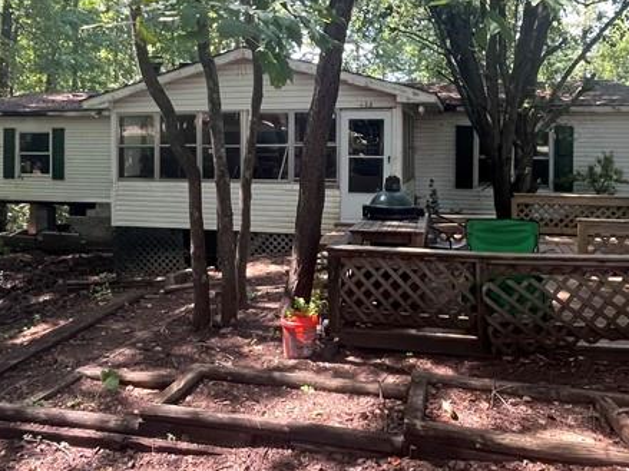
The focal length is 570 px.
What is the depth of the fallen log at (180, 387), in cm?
393.3
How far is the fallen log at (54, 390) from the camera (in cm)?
403.9
